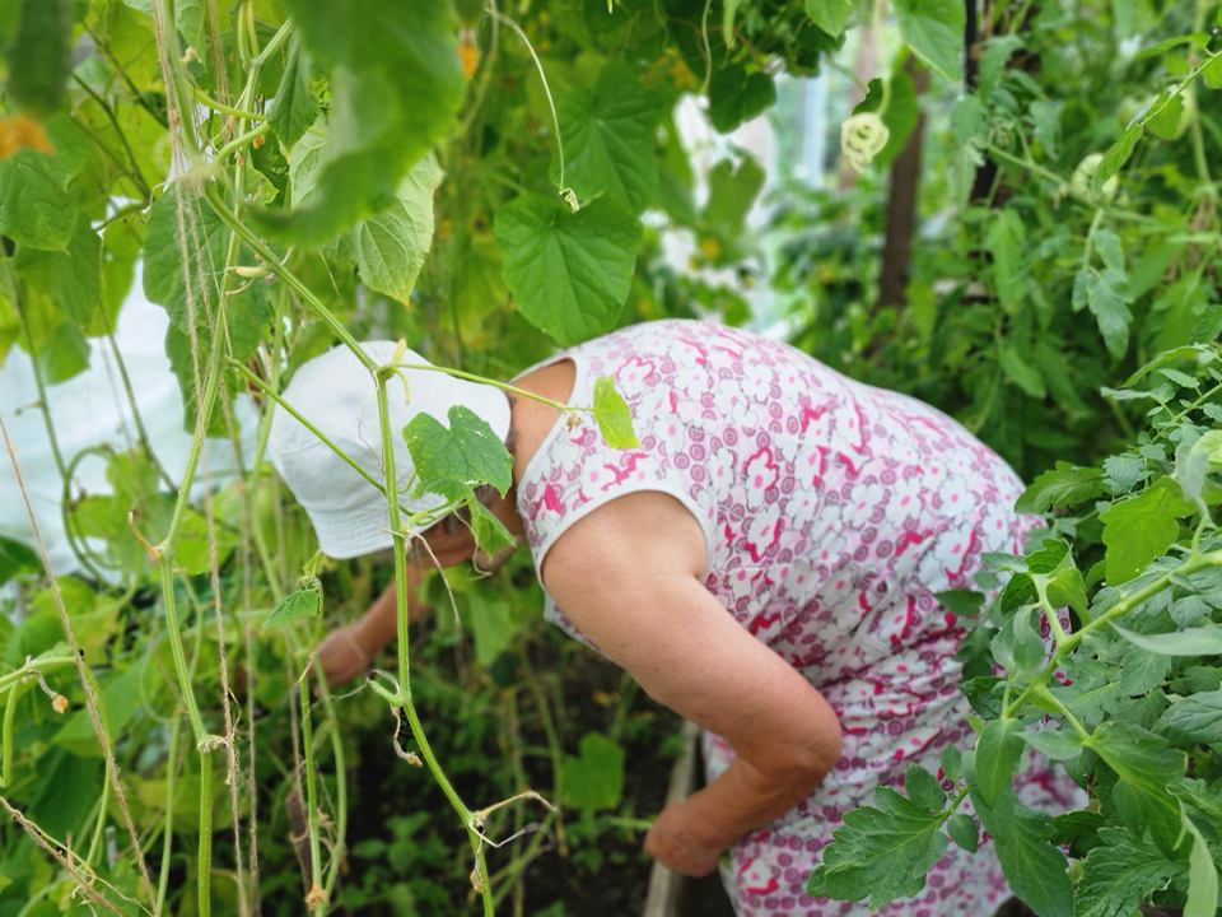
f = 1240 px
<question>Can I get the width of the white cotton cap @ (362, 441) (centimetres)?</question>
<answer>19.9</answer>
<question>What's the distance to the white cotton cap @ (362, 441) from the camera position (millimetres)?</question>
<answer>1241</answer>
